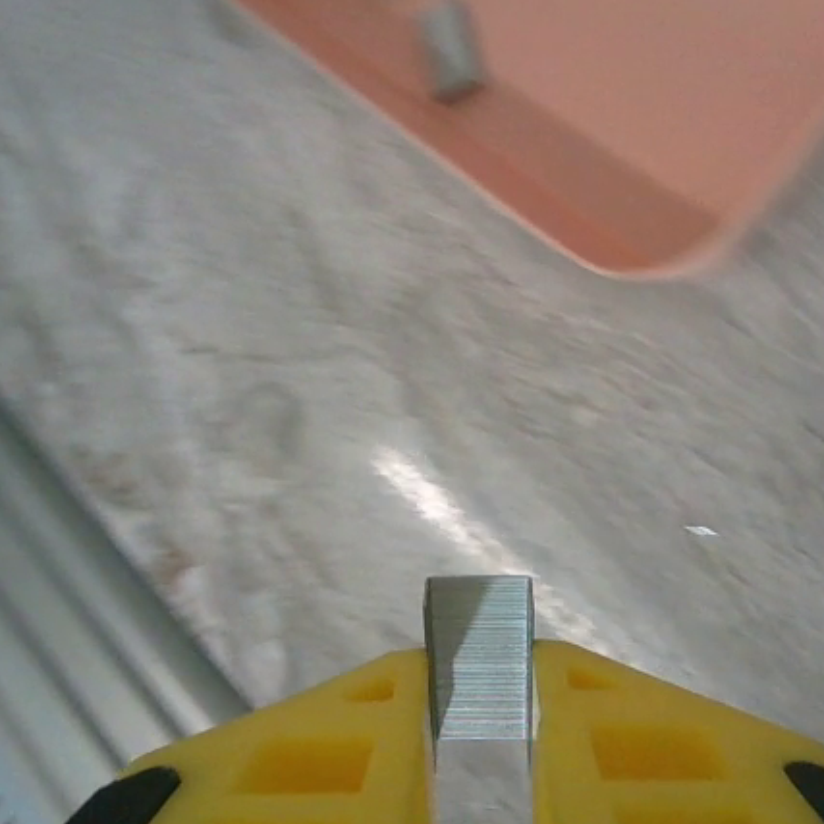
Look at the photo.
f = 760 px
- What up/down adjustment of the end effector, in its own frame, centers it on the grey staple strip located at (481, 659)?
- 0.8 cm up
- Distance the end effector must still advance to come level with the tray located at (664, 70)?
1: 25.2 cm
2: 12.8 cm
3: 17.9 cm
4: 35.4 cm
- 2: 12.8 cm
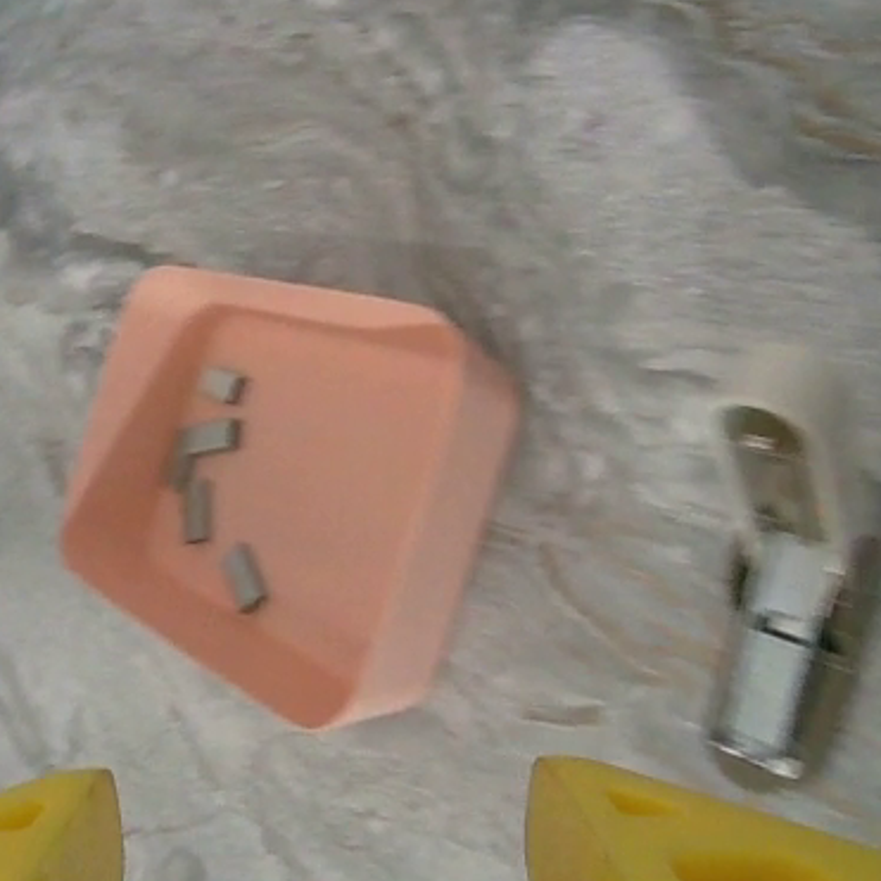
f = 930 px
- Distance the end effector must still advance to come level with the salmon tray located at (383, 483)?
1: 10.6 cm
2: 5.1 cm
3: 22.1 cm
- 3: 22.1 cm
